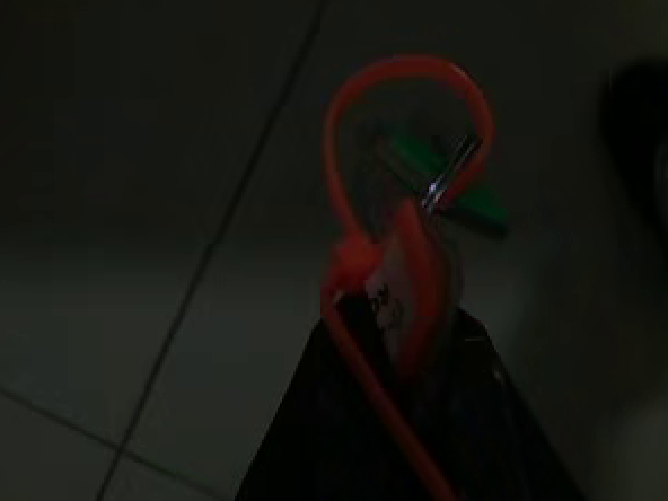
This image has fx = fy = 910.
So how far away from us is the keys seen at (x=418, y=242) in this picture (centimetres)? Roughly is fine. Answer: 8
How far does the spot at (x=355, y=299) lie from the point of view of this shot (centimetres)? Roughly is fine. Answer: 9
How far is the spot at (x=375, y=21) from me, looking through this camera (centimetres)? Roughly is fine. Answer: 63
